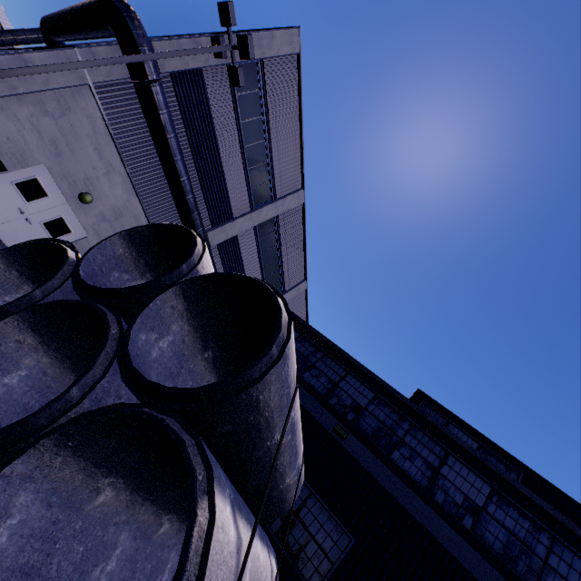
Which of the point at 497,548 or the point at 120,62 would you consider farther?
the point at 120,62

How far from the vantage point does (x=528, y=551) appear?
283 inches

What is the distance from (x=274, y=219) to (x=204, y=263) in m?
15.2

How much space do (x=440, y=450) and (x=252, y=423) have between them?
325 inches

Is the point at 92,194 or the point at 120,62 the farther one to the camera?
the point at 92,194

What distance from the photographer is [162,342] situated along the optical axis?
13.6ft

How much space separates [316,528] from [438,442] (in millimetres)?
4439

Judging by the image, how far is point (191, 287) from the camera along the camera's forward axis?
4168 mm

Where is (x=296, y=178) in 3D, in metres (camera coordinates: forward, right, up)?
(18.83, 0.38, 7.27)

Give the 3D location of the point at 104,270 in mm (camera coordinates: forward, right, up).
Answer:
(5141, -3285, 361)

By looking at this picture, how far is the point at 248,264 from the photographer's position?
19547 millimetres

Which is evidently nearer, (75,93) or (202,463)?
(202,463)

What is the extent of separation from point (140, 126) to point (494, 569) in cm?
1782

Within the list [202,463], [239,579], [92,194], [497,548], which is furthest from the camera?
[92,194]

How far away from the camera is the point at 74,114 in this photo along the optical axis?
10.3 m

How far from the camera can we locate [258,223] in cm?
1816

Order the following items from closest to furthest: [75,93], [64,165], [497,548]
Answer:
1. [497,548]
2. [75,93]
3. [64,165]

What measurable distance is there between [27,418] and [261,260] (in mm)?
17872

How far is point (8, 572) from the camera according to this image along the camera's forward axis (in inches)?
98.2

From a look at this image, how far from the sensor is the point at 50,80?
9328 mm

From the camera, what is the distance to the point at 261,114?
15.2m

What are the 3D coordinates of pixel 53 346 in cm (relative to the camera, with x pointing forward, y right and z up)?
(428, -350, -82)

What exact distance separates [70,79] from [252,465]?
507 inches
